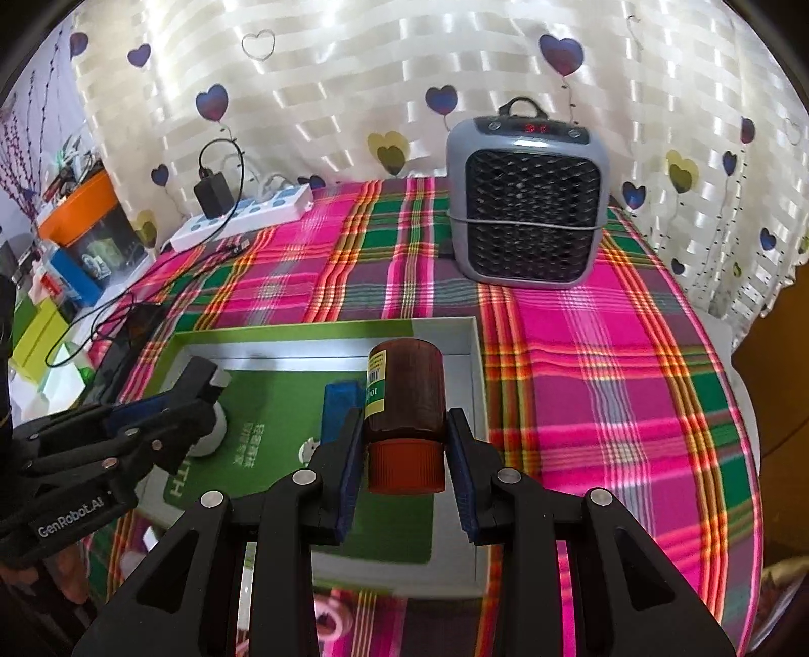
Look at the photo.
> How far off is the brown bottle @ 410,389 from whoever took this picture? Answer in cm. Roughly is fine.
11 centimetres.
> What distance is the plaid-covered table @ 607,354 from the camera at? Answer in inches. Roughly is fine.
7 inches.
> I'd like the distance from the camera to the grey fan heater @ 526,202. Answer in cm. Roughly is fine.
18 centimetres.
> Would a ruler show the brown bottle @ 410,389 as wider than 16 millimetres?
Yes.
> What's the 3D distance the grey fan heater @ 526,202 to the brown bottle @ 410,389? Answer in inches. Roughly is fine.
6 inches.
